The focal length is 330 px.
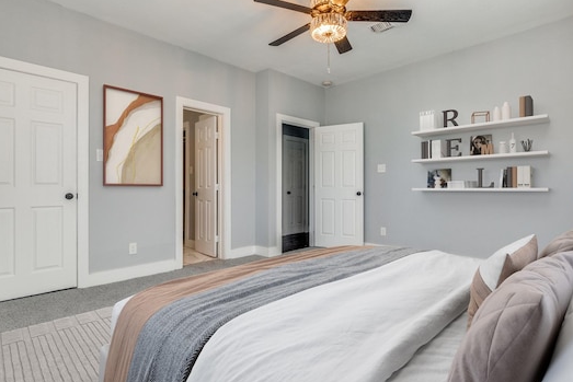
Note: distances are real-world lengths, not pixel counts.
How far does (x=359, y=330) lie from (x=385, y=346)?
115mm

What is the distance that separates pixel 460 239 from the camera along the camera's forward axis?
13.9ft

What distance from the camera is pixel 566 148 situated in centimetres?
354

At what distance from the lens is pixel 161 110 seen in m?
3.93

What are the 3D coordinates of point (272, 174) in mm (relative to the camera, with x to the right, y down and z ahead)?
(-211, -238, 4913)

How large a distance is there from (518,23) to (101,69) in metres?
4.49

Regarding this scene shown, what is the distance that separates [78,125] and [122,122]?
16.7 inches

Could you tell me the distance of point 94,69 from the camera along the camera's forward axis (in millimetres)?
3453

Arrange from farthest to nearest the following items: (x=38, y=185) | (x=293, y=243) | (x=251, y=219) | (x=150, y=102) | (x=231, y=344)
(x=293, y=243) > (x=251, y=219) > (x=150, y=102) > (x=38, y=185) > (x=231, y=344)

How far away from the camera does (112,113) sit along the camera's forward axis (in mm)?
3548

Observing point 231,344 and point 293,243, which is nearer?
point 231,344

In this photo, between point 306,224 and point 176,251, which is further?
point 306,224

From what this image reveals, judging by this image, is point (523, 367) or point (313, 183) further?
point (313, 183)

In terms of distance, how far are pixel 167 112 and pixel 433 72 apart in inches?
138

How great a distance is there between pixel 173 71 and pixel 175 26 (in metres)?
0.55

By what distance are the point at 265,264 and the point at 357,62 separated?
3.84m

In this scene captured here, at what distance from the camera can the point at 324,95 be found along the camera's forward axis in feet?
19.0

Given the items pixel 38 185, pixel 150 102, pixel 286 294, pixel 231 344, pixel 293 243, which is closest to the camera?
pixel 231 344

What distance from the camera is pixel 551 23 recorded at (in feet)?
12.0

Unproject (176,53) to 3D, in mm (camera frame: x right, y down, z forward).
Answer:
(-1341, -1685, 4116)

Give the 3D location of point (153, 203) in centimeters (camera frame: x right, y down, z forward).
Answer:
(-156, 15, 389)

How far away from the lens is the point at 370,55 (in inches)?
174

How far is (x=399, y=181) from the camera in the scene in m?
4.78
